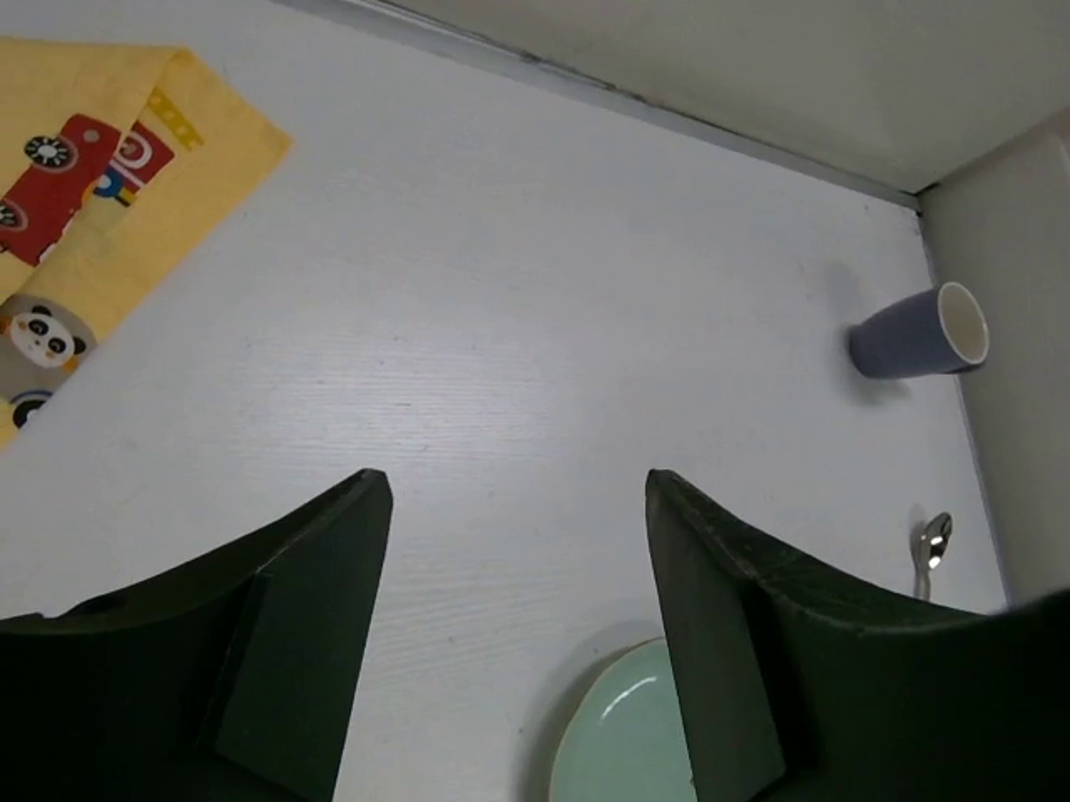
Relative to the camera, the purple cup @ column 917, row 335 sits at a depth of 61cm.
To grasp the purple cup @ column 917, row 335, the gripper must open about 8cm.
